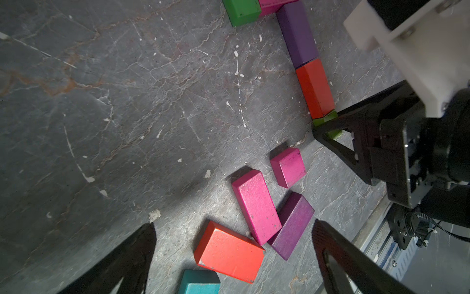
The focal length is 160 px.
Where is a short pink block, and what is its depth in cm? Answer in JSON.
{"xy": [288, 166], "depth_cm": 17.2}
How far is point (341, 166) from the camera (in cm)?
23.3
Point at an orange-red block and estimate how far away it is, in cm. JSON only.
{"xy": [229, 251], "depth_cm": 14.2}
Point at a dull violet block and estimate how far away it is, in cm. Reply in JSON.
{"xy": [292, 226], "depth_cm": 17.4}
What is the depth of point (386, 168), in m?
0.114
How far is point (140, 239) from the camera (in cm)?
8.2
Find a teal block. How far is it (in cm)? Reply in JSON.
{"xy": [199, 282], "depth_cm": 13.2}
